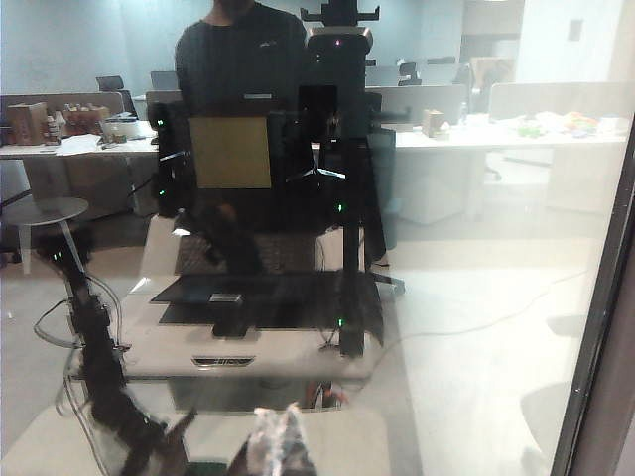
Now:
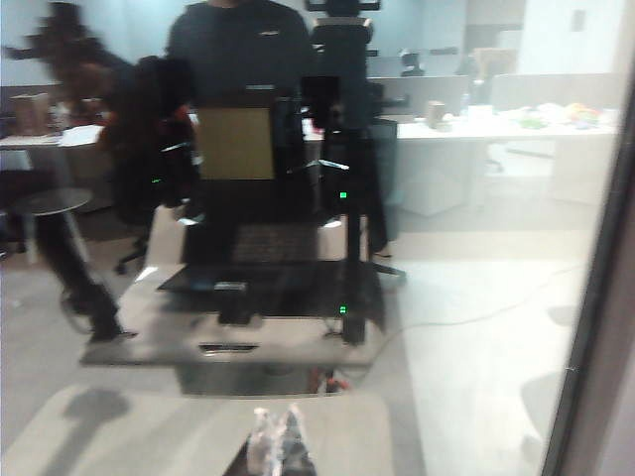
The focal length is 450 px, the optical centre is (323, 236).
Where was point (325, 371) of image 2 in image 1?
[323, 383]
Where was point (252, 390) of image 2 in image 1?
[248, 404]
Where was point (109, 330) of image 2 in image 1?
[102, 344]
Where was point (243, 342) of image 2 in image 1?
[238, 355]
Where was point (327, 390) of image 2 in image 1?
[325, 403]
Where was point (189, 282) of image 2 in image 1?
[182, 293]
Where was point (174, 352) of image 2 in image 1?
[167, 366]
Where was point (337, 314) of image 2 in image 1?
[335, 326]
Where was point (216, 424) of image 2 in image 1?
[211, 440]
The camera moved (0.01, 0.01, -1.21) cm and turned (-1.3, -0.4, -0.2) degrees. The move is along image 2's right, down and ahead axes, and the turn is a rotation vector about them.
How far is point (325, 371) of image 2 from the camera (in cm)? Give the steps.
Same point in image 1: (323, 383)
Lens distortion: small
Corrected for the turn = (323, 383) rotated by (1.3, 0.4, 0.2) degrees = (326, 372)
Disparity in x = 326 − 325 = 1 px, too small to triangulate
Depth by eye ≈ 103.8 cm
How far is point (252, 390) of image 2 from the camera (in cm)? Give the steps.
Same point in image 1: (248, 404)
Lens distortion: small
Corrected for the turn = (248, 404) rotated by (1.3, 0.4, 0.2) degrees = (251, 392)
Disparity in y = 392 − 390 = 2 px, too small to triangulate
Depth by eye ≈ 100.0 cm
